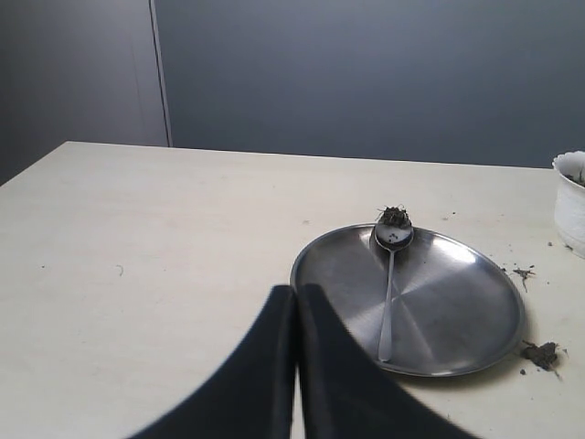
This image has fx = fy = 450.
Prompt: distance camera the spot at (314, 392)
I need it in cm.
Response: approximately 7.0 centimeters

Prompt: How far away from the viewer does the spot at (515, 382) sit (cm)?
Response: approximately 33.6 centimeters

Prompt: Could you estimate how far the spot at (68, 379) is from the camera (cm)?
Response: approximately 32.9 centimeters

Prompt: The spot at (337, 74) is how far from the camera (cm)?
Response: approximately 93.8 centimeters

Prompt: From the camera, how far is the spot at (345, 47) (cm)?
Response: approximately 91.2 centimeters

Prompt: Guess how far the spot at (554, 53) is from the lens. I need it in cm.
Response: approximately 87.3 centimeters

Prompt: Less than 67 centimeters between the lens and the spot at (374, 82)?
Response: no

